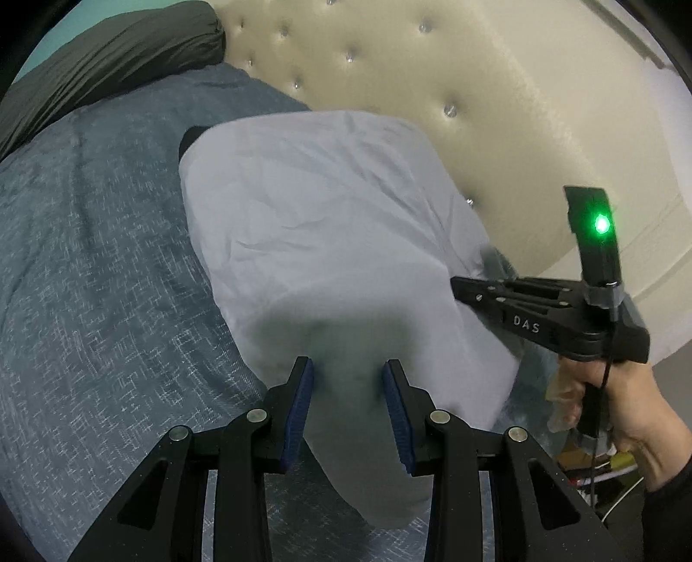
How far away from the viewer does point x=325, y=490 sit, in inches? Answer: approx. 6.1 in
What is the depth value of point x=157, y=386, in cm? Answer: approx. 15.4 cm
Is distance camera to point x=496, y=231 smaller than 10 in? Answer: nope
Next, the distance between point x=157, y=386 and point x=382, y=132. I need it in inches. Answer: approx. 12.0 in
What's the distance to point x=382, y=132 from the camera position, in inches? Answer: approx. 9.3 in
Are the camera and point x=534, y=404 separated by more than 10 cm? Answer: yep
